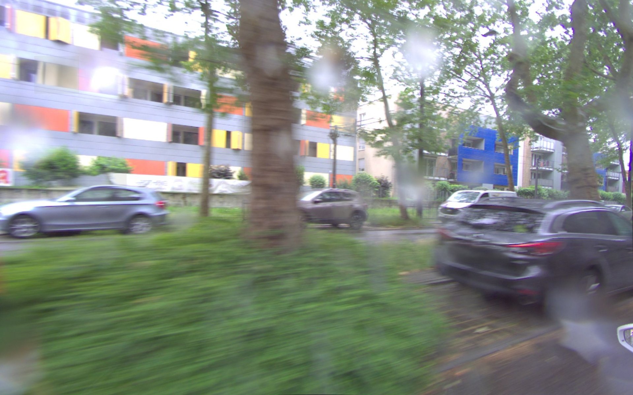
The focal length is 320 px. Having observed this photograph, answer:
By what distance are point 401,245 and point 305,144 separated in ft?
76.8

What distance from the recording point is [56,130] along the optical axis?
2102 cm

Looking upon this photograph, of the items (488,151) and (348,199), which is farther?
(488,151)

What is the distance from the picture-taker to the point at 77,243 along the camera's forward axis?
9.05 metres

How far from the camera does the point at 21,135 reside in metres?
20.2

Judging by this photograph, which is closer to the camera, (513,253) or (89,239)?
(513,253)

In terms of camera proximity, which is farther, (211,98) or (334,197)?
(334,197)

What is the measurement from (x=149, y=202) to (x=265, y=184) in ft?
24.7

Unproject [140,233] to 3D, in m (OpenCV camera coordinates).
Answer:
(-5.20, 0.96, 9.49)

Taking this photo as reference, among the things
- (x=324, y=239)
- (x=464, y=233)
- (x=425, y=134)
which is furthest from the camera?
(x=425, y=134)

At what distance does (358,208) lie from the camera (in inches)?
541

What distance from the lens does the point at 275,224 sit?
3852 mm

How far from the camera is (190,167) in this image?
2523cm

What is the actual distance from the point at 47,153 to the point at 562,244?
23.2m

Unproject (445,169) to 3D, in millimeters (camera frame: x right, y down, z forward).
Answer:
(15708, -3662, 40401)

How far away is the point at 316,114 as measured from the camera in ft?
19.1

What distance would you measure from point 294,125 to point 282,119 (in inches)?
9.0

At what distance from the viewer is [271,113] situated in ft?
12.5

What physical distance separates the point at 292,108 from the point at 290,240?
155cm

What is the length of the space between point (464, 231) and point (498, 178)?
45044 millimetres

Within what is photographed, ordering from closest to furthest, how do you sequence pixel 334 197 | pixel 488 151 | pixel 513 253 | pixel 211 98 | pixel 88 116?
pixel 513 253 → pixel 211 98 → pixel 334 197 → pixel 88 116 → pixel 488 151

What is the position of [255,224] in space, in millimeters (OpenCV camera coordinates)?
(-751, 285, 3827)

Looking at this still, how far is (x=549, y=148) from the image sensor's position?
50848 millimetres
